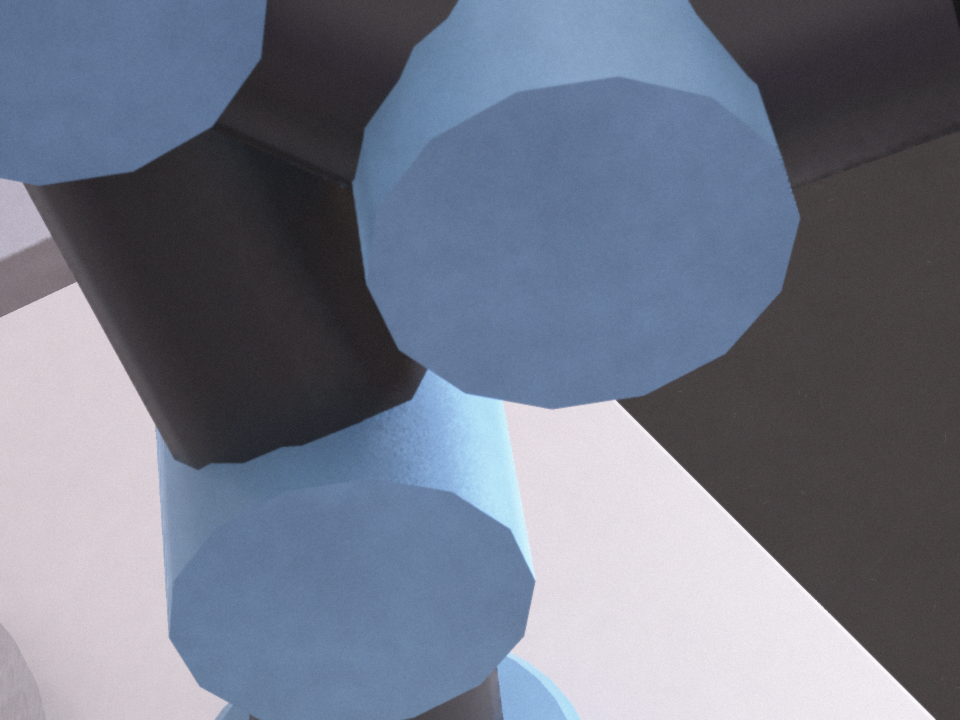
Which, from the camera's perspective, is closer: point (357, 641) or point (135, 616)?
point (357, 641)

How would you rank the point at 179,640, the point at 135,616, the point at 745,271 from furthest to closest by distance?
the point at 135,616, the point at 179,640, the point at 745,271

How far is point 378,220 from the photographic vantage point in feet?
1.678

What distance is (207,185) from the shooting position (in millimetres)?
555

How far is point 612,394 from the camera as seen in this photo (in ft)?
1.792

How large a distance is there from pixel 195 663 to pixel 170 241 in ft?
0.343

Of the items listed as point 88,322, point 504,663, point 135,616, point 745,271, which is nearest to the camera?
point 745,271

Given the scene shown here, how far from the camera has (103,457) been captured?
85.5 centimetres

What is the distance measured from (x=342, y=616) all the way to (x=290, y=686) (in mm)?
23

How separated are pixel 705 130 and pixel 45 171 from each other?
4.57 inches

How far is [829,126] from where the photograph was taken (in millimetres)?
531

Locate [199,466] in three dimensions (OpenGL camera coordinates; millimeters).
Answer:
(-57, -21, -613)

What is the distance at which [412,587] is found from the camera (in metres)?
0.616

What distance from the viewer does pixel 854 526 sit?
197.9 centimetres

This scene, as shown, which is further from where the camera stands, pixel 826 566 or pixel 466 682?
pixel 826 566

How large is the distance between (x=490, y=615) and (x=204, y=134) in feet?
0.429

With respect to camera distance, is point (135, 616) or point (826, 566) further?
point (826, 566)

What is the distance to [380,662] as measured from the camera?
0.630m

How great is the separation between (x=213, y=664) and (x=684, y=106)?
18.3 cm

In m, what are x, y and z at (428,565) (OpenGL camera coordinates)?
(-0.010, -0.041, -0.612)

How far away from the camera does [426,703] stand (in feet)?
2.102

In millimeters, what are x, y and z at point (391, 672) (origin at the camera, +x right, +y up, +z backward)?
(-18, -65, -633)

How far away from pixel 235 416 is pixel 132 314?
0.101 ft
